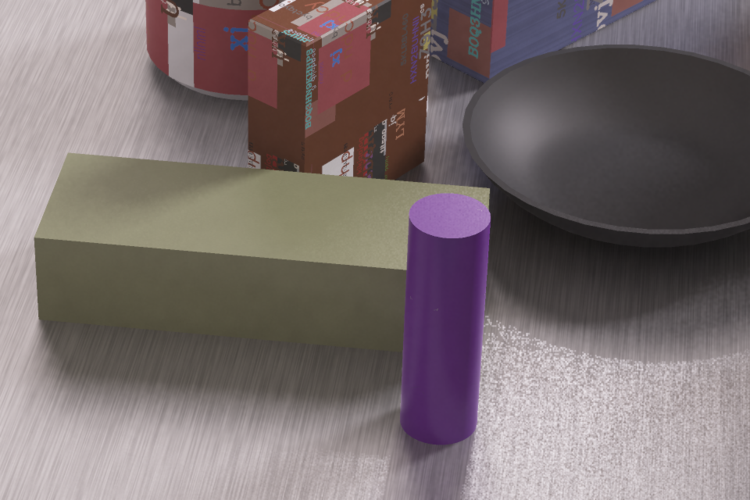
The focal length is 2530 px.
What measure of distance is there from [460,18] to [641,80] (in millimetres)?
81

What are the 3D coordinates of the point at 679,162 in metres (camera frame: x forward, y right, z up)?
(1.014, 0.122, 0.035)

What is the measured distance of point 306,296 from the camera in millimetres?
901

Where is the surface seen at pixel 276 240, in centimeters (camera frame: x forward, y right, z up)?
(90.3, -3.5, 0.3)

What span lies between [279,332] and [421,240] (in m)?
0.106

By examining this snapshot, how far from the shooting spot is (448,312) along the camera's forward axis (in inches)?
32.91

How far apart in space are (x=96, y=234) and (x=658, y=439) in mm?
211

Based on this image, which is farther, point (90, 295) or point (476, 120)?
point (476, 120)

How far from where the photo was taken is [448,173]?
1.010 m

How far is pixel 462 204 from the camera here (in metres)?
0.836

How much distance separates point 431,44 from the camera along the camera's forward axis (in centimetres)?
108.2

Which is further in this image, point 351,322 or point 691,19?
point 691,19

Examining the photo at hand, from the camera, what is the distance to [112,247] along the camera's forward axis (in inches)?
35.38

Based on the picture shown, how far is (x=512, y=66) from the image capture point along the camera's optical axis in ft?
3.370

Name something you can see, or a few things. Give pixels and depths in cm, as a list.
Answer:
- cylinder [444,317]: 83.7 cm
- block [229,251]: 89.7 cm

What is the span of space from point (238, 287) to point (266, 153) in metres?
0.078

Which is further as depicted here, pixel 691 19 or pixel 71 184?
pixel 691 19

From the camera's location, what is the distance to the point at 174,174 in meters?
0.937
